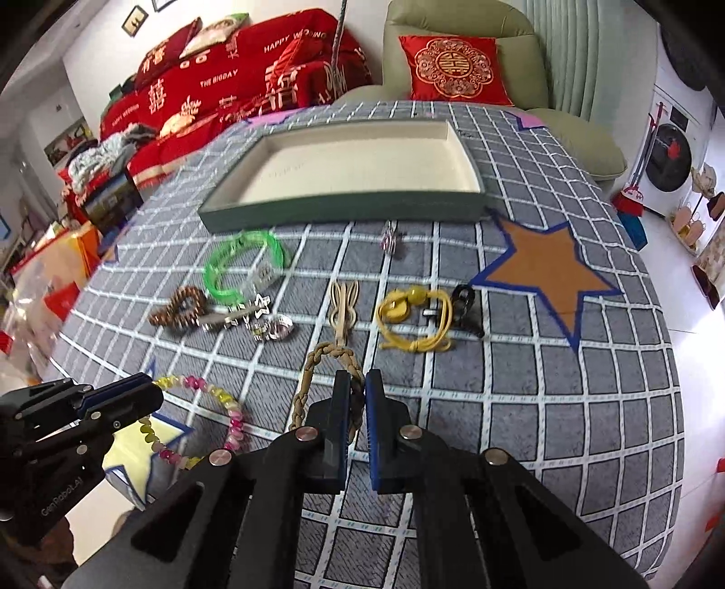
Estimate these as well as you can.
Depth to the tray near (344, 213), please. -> 24.1 cm
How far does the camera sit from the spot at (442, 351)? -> 17.0 cm
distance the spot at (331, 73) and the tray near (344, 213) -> 100.8 cm
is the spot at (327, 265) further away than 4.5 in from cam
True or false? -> true
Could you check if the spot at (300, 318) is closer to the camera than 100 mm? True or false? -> false
